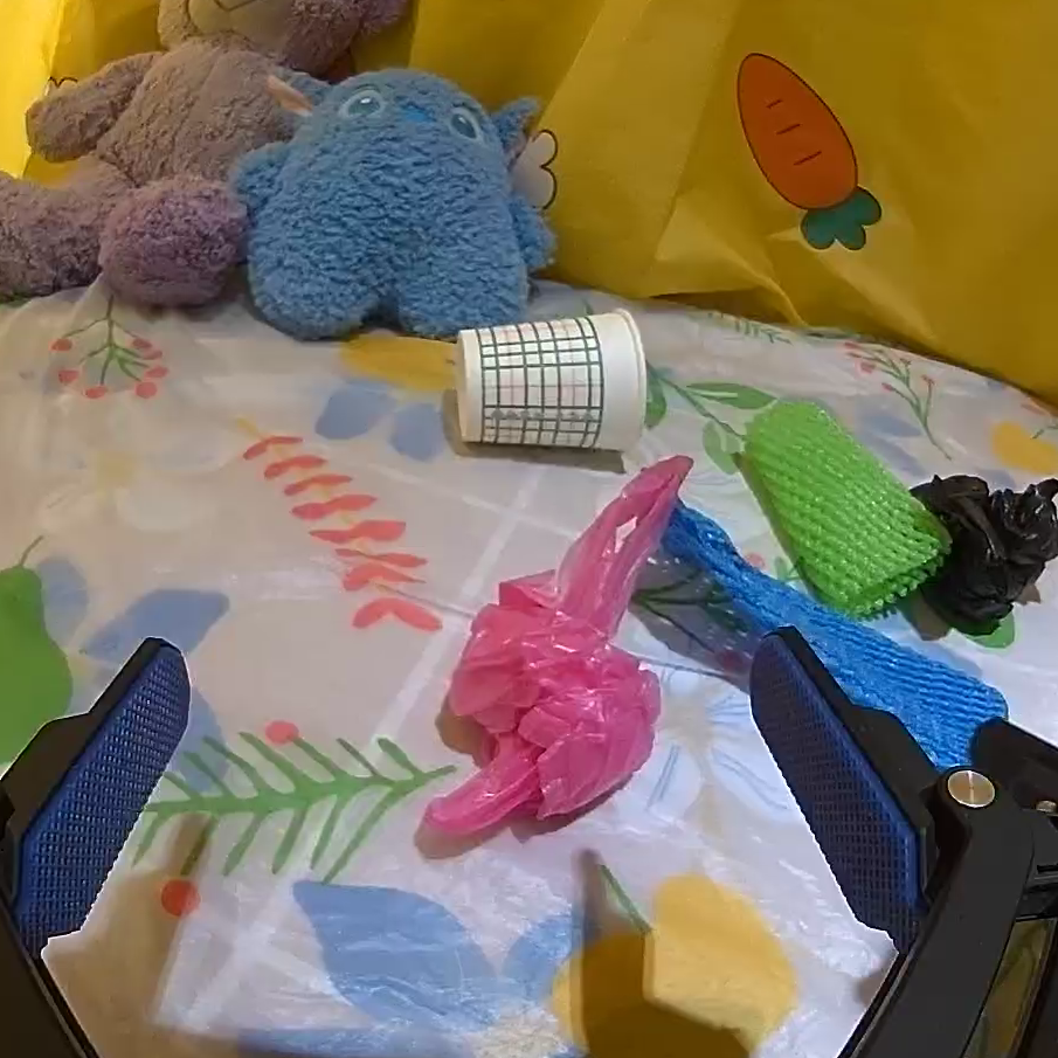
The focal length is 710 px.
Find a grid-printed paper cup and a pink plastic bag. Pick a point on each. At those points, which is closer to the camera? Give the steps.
Grid-printed paper cup: pixel (566, 384), depth ≈ 29.9 cm
Pink plastic bag: pixel (566, 705), depth ≈ 16.2 cm
Depths: 16.2 < 29.9
Closer: pink plastic bag
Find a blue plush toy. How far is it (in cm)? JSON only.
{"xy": [391, 209], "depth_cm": 38.0}
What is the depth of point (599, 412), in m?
0.30
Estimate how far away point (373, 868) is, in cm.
15.6
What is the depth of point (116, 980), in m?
0.11
